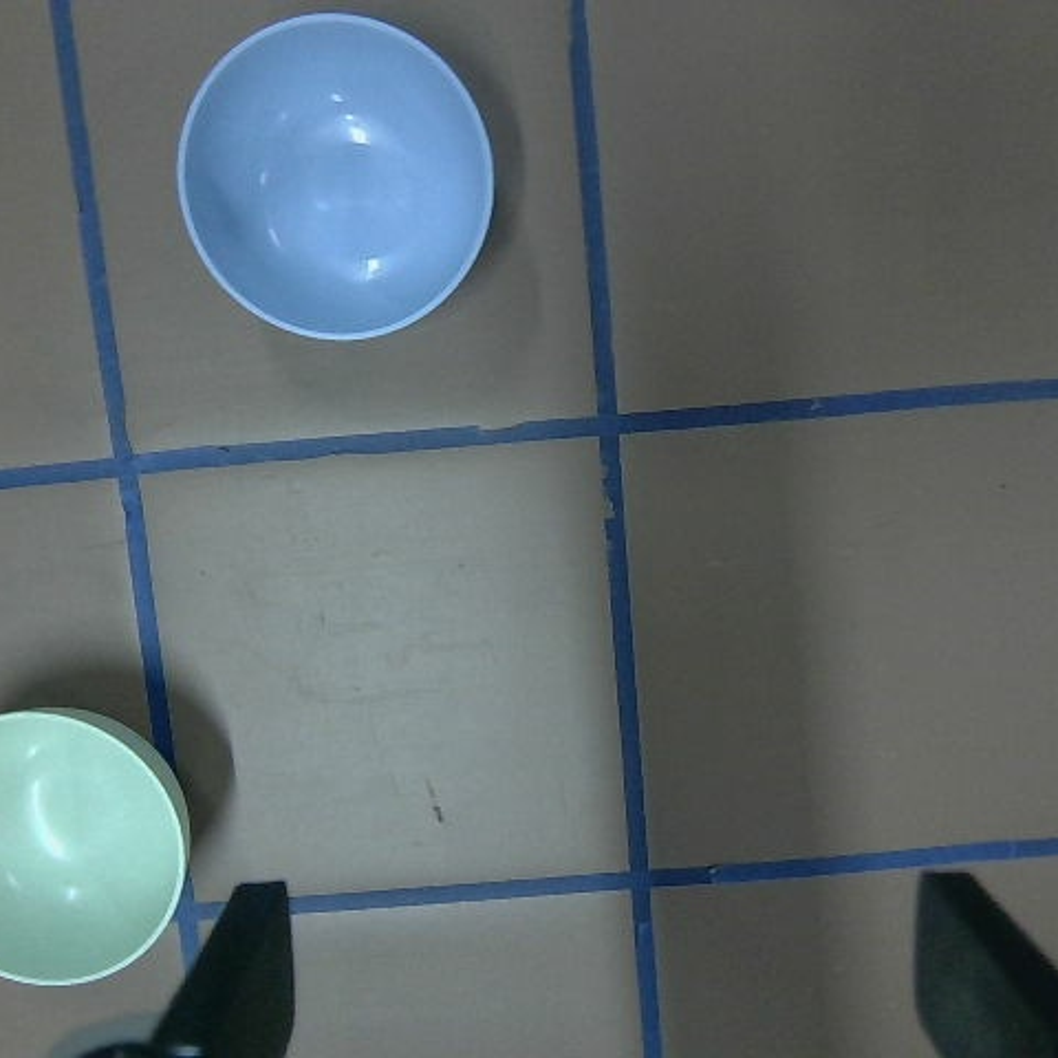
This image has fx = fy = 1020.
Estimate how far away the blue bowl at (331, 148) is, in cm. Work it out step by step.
Physical size ≈ 13.4 cm
Opposite edges: (179, 176), (492, 176)
Size in the image = 492 - 179 = 313 px
Depth = focal length · physical size / size in the image = 1020 · 13.4 / 313 = 43.7 cm
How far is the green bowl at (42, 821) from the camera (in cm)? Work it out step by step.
Physical size ≈ 13.1 cm
Opposite edges: (44, 710), (44, 984)
Size in the image = 984 - 710 = 274 px
Depth = focal length · physical size / size in the image = 1020 · 13.1 / 274 = 48.8 cm
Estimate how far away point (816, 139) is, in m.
0.485
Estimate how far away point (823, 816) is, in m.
0.535
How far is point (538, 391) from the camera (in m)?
0.503
